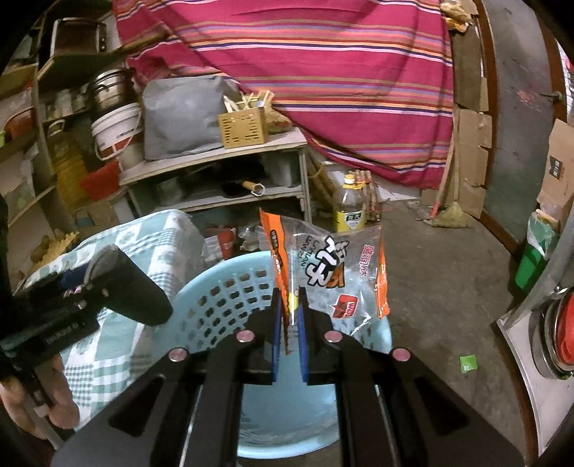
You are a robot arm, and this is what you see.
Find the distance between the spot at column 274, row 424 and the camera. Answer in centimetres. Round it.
26
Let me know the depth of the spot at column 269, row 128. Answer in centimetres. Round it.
80
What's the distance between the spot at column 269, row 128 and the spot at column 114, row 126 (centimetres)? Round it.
77
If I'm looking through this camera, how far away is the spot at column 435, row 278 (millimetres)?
826
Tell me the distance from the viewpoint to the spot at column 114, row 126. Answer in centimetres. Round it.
71
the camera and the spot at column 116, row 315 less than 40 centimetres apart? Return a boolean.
true
